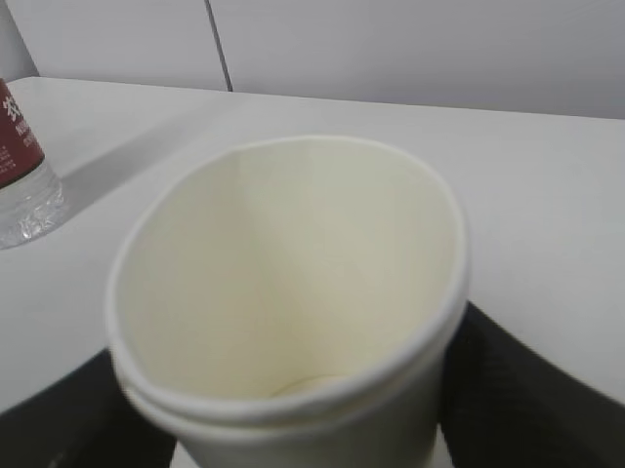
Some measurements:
depth order the spot at pixel x=479, y=87 vs the spot at pixel x=36, y=61 - farther ... The spot at pixel x=36, y=61.
dist the spot at pixel x=351, y=112 to the spot at pixel x=497, y=364 ... 31.1 cm.
farther from viewpoint the spot at pixel x=497, y=364 vs the spot at pixel x=146, y=140 ... The spot at pixel x=146, y=140.
the spot at pixel x=351, y=112 depth value ... 37.5 cm.
closer to camera (the spot at pixel x=256, y=169 vs the spot at pixel x=209, y=77) ... The spot at pixel x=256, y=169.
Euclidean the spot at pixel x=146, y=140–the spot at pixel x=479, y=87 ... 27.2 cm.
the spot at pixel x=36, y=61 → the spot at pixel x=209, y=77 length ... 34.5 cm.
